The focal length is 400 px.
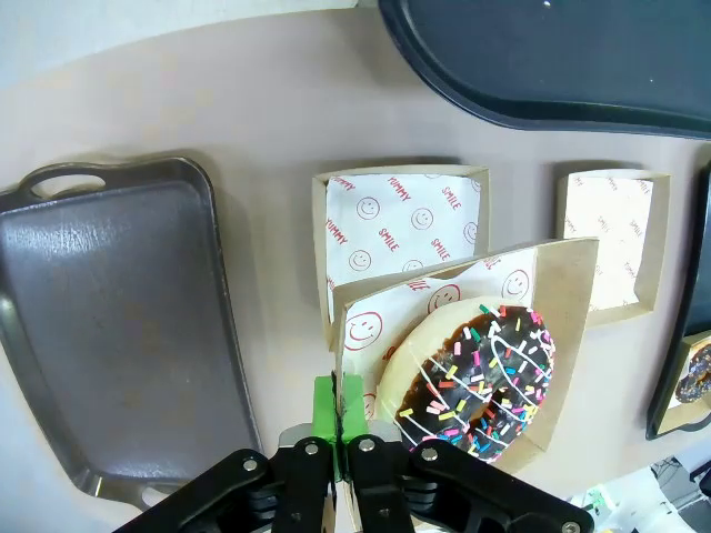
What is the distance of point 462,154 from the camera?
0.991 ft

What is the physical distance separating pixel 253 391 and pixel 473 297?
27.2 cm

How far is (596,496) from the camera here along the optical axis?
0.645 meters

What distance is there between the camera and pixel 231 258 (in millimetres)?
320

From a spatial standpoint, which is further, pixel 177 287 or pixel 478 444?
pixel 177 287

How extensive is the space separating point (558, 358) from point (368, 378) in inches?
4.22

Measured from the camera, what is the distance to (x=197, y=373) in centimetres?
35.0

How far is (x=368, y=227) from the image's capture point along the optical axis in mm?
317

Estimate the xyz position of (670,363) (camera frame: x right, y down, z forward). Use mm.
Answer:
(388, 113, 376)

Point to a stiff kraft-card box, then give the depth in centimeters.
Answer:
(561,291), 17.5 centimeters

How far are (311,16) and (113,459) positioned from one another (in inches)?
20.08

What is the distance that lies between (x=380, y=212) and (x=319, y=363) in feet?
0.480

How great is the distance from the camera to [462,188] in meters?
0.307

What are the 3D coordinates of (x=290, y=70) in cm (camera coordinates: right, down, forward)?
(-4.8, -15.1, 27.3)

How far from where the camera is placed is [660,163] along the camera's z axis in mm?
312

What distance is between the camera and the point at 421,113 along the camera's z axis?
0.950 ft

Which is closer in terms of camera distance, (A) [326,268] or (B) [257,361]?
(A) [326,268]

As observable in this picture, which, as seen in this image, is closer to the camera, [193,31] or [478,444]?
[478,444]
